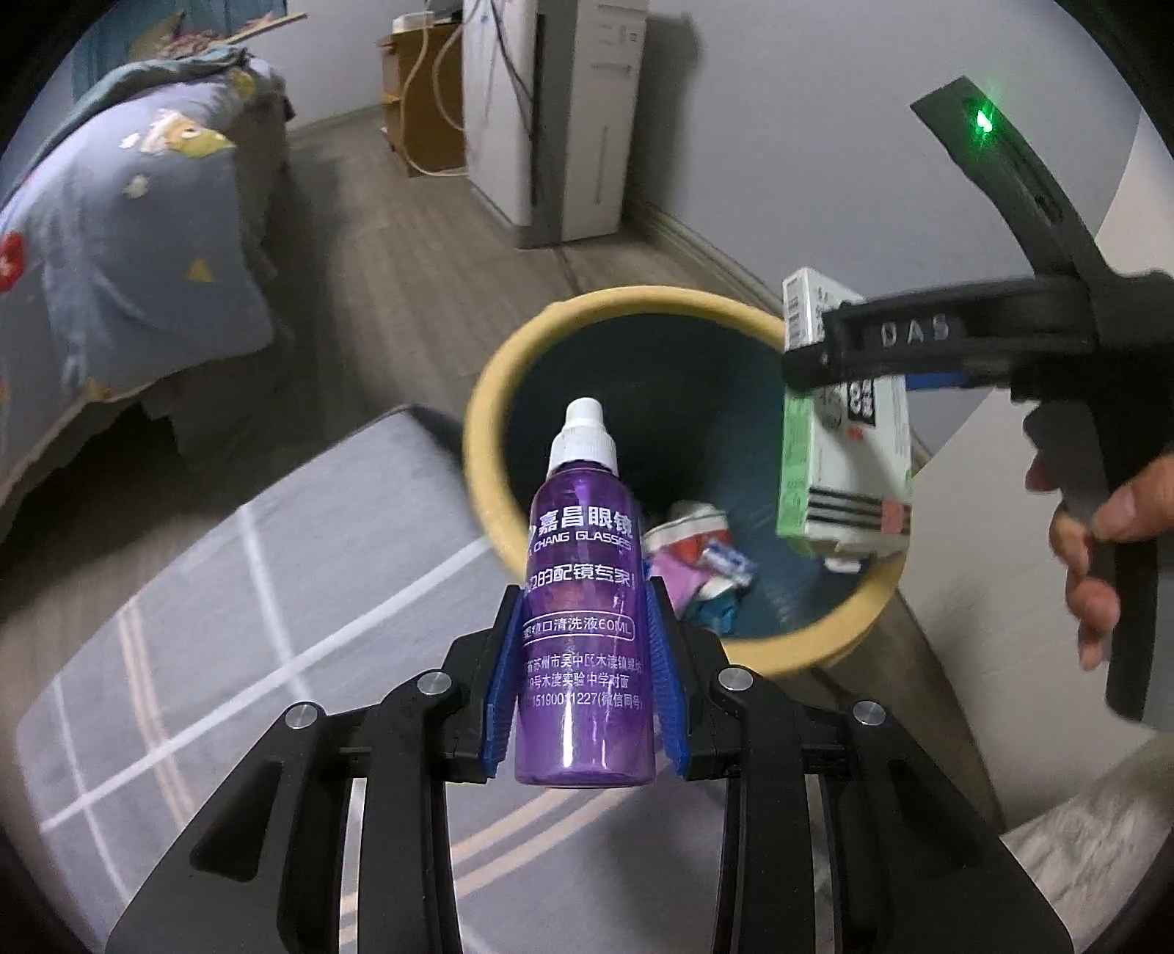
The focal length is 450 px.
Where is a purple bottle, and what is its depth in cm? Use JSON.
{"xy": [585, 632], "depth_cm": 9.8}
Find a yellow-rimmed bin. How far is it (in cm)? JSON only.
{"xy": [507, 412], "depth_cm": 23.8}
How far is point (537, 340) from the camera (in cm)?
26.2
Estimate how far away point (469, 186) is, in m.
1.015
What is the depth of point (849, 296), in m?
0.184
